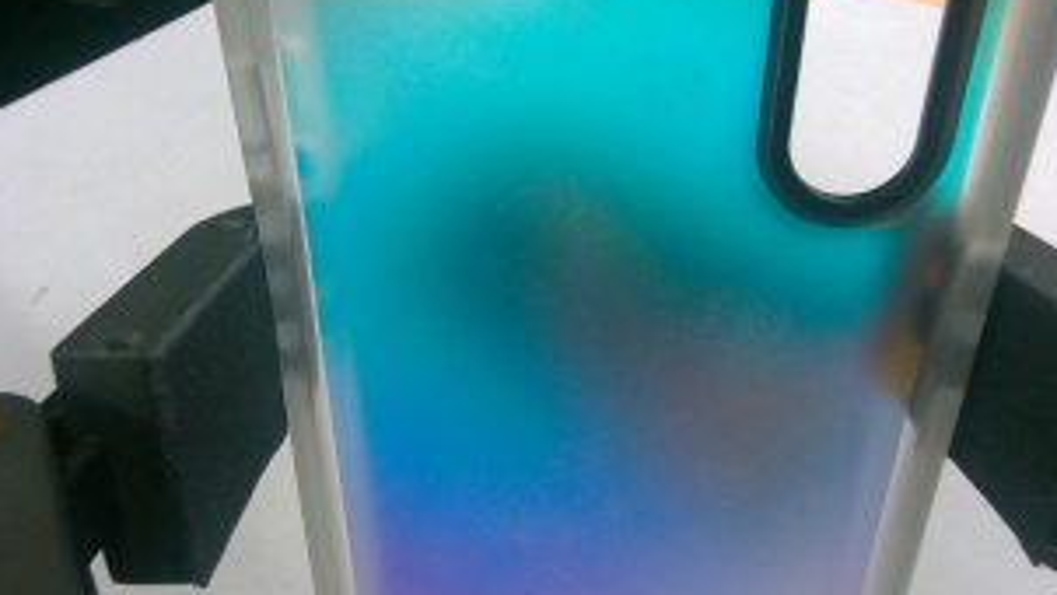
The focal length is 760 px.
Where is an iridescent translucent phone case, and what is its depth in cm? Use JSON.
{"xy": [628, 341], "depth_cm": 7.8}
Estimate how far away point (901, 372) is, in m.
0.08
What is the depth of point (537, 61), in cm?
7.2
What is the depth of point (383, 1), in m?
0.07
